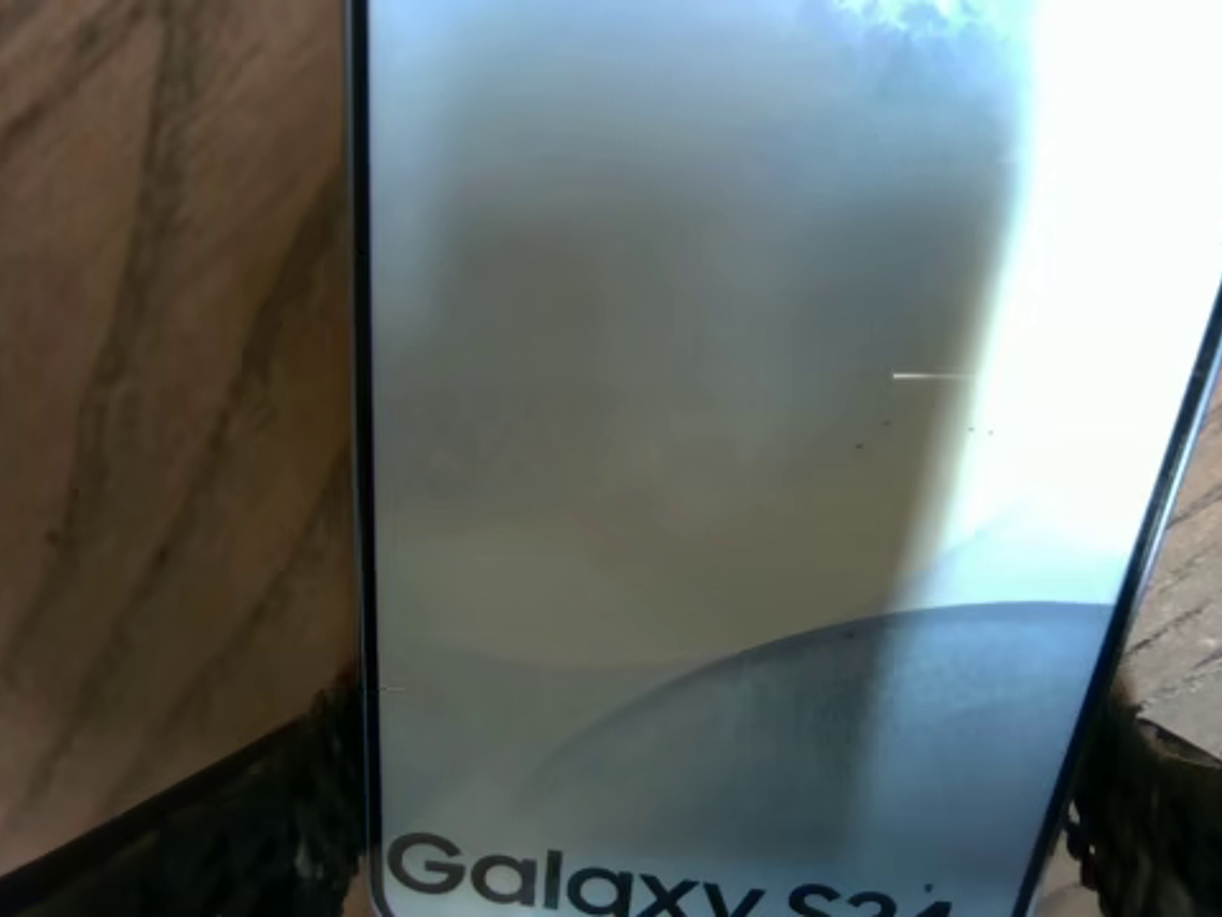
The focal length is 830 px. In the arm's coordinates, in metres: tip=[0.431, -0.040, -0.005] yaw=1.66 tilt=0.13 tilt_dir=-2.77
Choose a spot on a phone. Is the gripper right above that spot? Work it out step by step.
Phone: pixel (808, 253)
Spot straight below the gripper: (724, 753)
Offset right in the image ≈ 0.007 m
Offset up in the image ≈ 0.057 m
Image right, in the arm's axes = (cos(yaw), sin(yaw)) = (cos(1.66), sin(1.66)) = (-0.089, 0.996)
Image up, in the arm's axes = (-sin(yaw), cos(yaw)) = (-0.996, -0.089)
Move = offset right * image right + offset up * image up = 0.007 * (-0.089, 0.996) + 0.057 * (-0.996, -0.089) = (-0.057, 0.002) m
Target = tip + move = (0.431, -0.040) + (-0.057, 0.002) = (0.374, -0.038) m
Distance to move = sqrt((-0.057)^2 + 0.002^2) = 0.057 m
Lined up (within 0.02 m)? 0.057 >= 0.02, so no
